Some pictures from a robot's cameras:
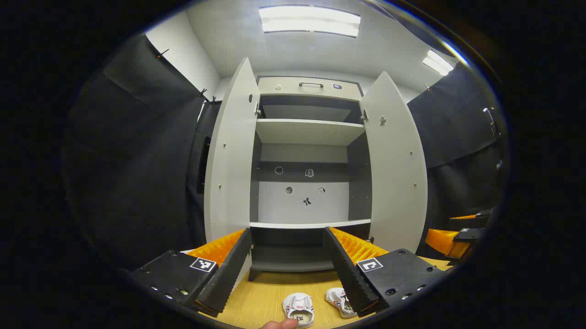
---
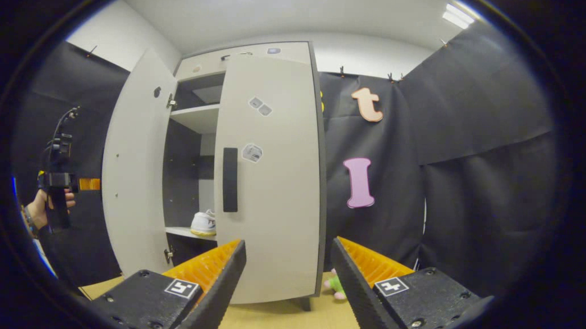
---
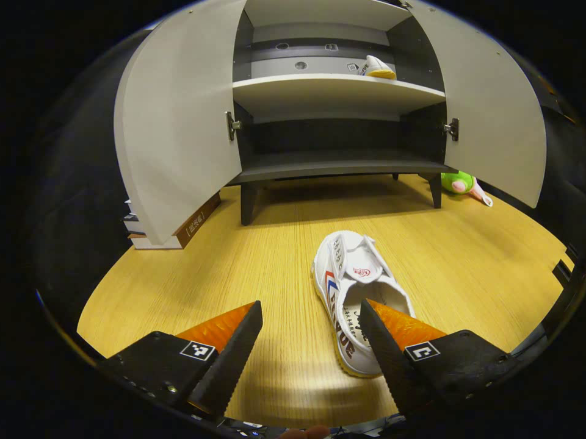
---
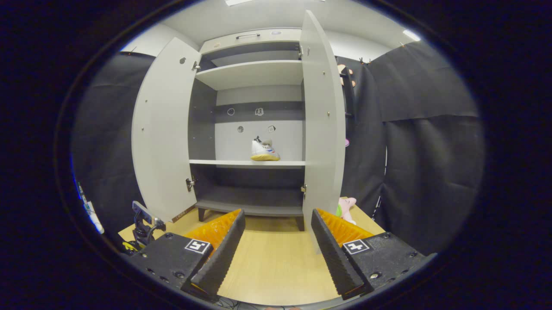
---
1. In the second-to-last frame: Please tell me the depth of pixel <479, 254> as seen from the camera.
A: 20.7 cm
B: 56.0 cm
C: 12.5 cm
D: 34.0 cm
A: 20.7 cm
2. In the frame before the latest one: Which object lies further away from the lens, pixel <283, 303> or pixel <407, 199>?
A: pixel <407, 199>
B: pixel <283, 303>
A: pixel <407, 199>
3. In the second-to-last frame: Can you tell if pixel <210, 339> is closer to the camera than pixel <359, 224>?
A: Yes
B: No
A: Yes
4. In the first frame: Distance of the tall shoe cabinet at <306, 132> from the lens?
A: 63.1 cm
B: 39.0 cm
A: 63.1 cm
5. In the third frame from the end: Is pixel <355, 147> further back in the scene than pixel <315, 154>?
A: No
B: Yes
B: Yes
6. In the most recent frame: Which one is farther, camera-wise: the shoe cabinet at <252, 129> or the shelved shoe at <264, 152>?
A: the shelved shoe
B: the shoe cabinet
B: the shoe cabinet
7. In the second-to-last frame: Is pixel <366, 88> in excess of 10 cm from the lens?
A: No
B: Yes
B: Yes
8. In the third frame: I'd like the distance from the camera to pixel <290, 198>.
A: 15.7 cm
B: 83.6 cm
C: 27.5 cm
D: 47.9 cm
D: 47.9 cm
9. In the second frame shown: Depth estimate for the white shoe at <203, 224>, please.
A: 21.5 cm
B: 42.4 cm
B: 42.4 cm
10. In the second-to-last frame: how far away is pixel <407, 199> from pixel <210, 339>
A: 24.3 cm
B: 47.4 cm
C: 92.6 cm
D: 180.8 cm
B: 47.4 cm
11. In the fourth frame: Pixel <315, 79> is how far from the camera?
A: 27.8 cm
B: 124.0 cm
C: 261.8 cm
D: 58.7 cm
A: 27.8 cm
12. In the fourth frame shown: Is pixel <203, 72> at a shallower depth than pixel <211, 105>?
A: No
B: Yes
B: Yes
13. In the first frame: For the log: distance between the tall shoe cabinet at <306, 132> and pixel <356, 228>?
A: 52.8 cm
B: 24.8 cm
A: 52.8 cm
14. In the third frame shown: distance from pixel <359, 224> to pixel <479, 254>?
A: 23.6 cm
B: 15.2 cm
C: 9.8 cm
A: 23.6 cm
